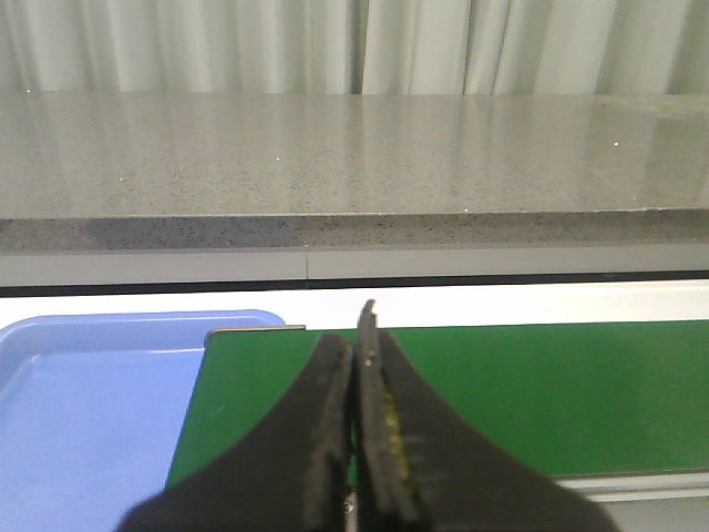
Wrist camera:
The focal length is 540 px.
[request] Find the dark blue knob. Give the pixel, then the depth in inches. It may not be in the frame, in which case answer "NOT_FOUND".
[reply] NOT_FOUND
[request] Is it the belt near [532, 387] or the point at [489, 477] that's farther from the camera? It may not be in the frame, in which case answer "NOT_FOUND".
[reply] belt near [532, 387]
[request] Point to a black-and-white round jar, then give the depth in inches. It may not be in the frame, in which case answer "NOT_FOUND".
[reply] NOT_FOUND
[request] Give the pixel coordinates of the blue tray. It may not be in the frame, in which case answer "NOT_FOUND".
[reply] [90, 411]
